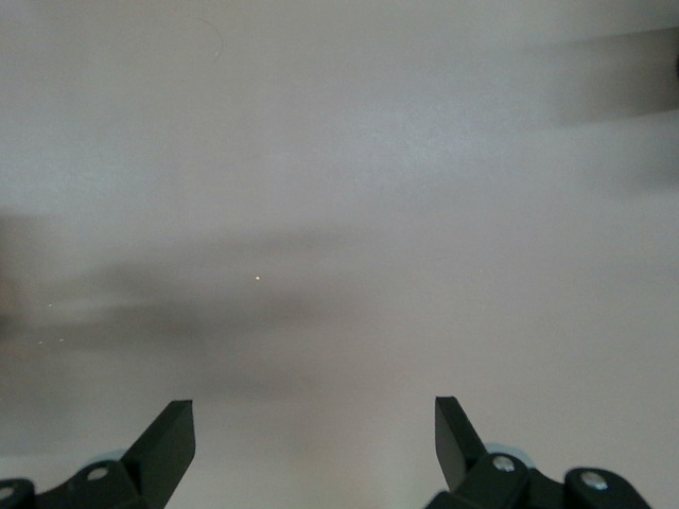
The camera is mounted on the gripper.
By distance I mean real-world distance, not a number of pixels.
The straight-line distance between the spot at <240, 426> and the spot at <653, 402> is 0.619 m.
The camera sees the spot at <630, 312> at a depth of 0.577 m.
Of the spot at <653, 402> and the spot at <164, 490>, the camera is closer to the spot at <164, 490>.
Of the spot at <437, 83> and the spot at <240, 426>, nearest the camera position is the spot at <437, 83>.
